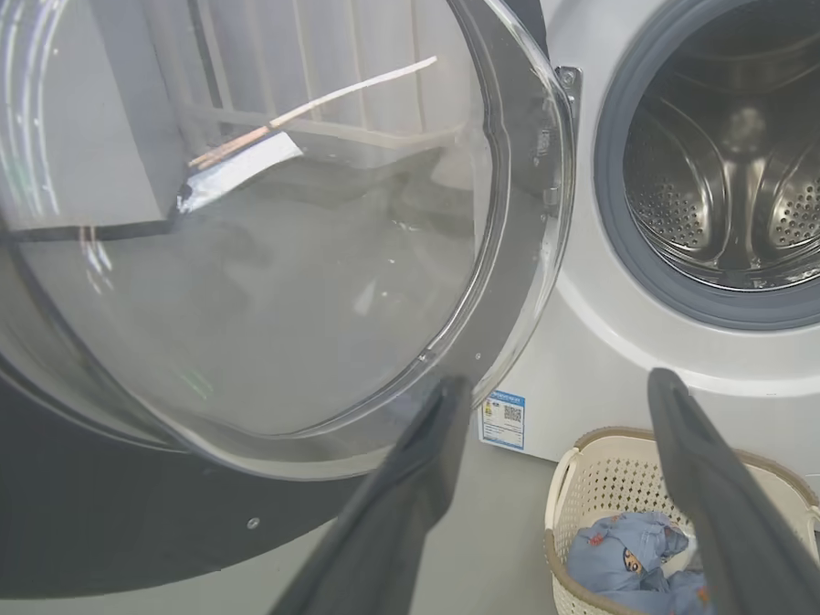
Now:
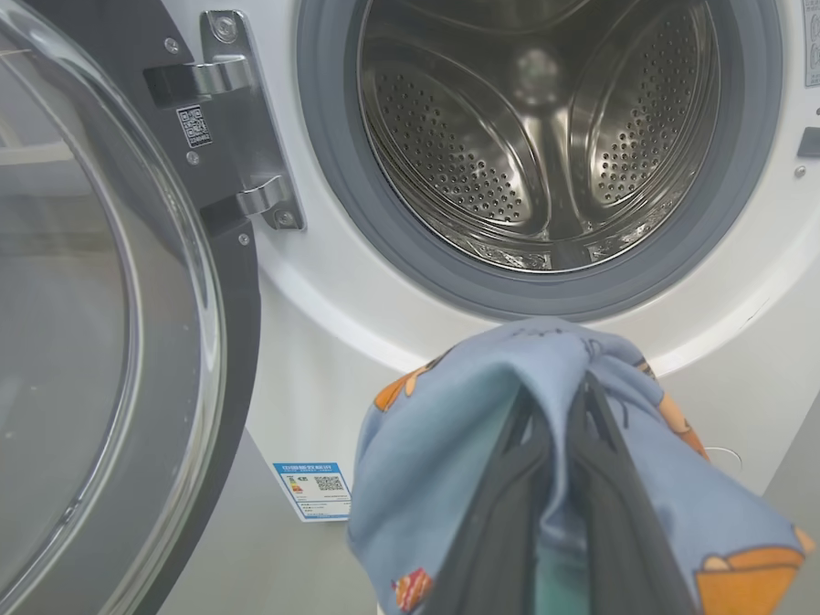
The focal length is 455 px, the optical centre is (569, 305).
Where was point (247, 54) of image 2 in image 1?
[576, 96]
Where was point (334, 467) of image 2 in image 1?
[522, 401]
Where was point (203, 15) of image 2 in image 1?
[560, 74]
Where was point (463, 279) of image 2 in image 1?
[664, 276]
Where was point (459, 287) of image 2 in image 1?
[659, 282]
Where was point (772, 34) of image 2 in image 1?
out of view
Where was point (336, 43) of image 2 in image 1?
[631, 98]
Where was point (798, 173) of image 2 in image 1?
out of view
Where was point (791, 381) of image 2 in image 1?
out of view
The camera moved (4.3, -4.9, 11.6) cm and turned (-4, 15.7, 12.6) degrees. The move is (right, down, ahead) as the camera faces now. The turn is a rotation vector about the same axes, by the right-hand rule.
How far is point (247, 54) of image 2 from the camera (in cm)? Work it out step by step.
In image 1: (576, 96)
Lens distortion: too large to triangulate
Depth by eye ≈ 25.1 cm
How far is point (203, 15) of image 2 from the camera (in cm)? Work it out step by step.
In image 1: (560, 74)
Lens distortion: too large to triangulate
Depth by eye ≈ 23.4 cm
